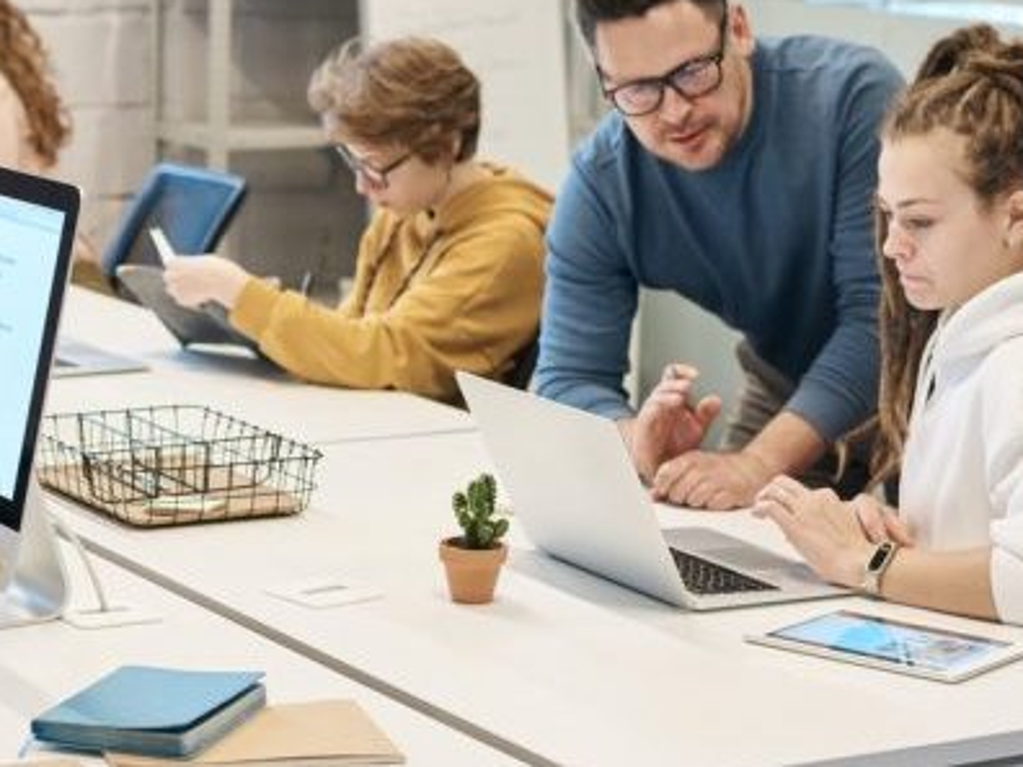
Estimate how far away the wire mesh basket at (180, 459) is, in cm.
281.4
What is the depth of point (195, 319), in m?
3.646
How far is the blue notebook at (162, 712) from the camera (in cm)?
201.2
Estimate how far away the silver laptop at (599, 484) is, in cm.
244.3
